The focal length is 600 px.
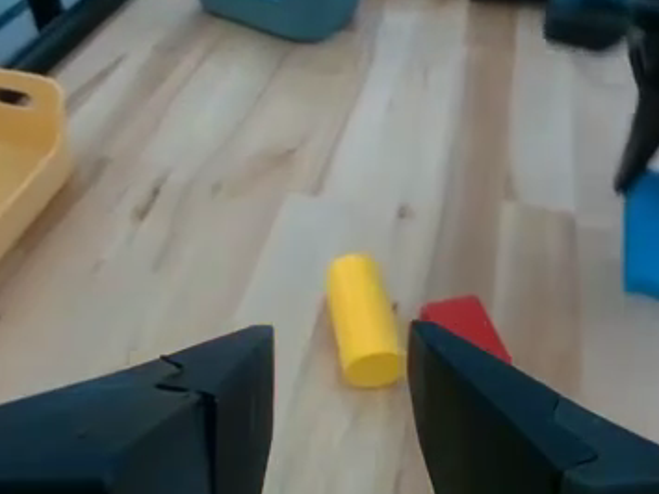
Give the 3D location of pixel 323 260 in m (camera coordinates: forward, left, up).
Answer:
(0.343, 0.004, -0.008)

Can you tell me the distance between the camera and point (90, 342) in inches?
11.66

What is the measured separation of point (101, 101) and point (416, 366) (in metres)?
0.41

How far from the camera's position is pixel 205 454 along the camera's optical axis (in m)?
0.06

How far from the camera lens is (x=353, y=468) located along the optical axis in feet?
0.85

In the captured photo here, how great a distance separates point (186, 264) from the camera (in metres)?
0.34

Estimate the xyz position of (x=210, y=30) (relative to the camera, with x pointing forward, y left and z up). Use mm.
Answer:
(521, 105, 190)

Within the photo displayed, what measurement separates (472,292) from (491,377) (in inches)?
10.09

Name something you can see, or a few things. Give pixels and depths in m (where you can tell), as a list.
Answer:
- yellow cylinder block (364, 320): 0.282 m
- red block (465, 324)

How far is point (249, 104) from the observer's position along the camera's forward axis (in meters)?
0.45

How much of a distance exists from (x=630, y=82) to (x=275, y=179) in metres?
0.30

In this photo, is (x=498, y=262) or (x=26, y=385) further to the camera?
(x=498, y=262)

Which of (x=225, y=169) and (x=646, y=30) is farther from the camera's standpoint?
(x=225, y=169)

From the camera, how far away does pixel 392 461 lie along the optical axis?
0.26 m

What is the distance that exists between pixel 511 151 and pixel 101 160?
278mm

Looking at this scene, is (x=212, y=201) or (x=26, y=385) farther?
(x=212, y=201)

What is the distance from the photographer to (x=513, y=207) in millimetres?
382

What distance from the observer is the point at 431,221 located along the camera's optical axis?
0.37 m
